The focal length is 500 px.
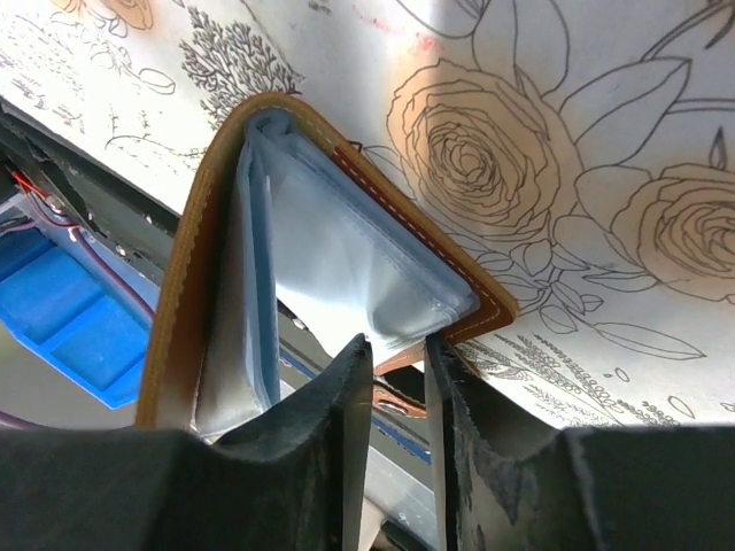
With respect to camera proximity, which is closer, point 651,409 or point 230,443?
point 230,443

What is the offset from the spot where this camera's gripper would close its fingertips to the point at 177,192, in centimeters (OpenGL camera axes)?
(-9.1, 5.6, -7.2)

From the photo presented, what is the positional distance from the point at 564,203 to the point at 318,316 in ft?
0.332

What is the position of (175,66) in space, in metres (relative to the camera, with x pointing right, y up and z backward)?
(-0.053, 0.058, -0.141)

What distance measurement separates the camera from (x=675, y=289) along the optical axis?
0.266 feet

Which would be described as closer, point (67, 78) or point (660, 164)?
point (660, 164)

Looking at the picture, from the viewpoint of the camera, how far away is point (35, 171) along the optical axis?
0.360m

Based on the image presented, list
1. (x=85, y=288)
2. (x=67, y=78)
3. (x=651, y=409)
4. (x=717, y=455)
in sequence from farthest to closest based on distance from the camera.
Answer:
1. (x=85, y=288)
2. (x=67, y=78)
3. (x=651, y=409)
4. (x=717, y=455)

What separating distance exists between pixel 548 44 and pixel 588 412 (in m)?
0.098

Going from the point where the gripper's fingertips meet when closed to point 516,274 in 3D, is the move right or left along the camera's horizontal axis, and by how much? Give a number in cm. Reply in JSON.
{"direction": "right", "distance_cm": 2.3}

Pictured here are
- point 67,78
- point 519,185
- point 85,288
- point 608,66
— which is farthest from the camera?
point 85,288

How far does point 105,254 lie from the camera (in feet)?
1.576

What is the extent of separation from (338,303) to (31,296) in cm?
70.4

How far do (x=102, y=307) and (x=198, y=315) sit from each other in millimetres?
667

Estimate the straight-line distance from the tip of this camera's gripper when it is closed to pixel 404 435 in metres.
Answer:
0.129

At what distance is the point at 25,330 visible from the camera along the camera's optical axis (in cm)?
66.9

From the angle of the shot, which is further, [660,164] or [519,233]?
[519,233]

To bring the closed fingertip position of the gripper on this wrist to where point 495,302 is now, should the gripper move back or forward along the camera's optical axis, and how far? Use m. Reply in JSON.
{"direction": "back", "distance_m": 0.031}

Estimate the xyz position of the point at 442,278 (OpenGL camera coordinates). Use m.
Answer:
(0.018, -0.001, -0.121)

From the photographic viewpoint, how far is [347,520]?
0.090m

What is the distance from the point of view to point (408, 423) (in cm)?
24.3

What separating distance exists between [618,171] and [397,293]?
0.070 metres

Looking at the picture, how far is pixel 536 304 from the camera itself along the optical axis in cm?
11.0

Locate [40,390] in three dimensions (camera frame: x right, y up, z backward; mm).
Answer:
(-1367, -485, -2160)

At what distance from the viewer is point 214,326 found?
138 millimetres

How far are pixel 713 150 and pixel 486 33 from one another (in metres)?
0.035

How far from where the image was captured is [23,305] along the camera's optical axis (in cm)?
68.8
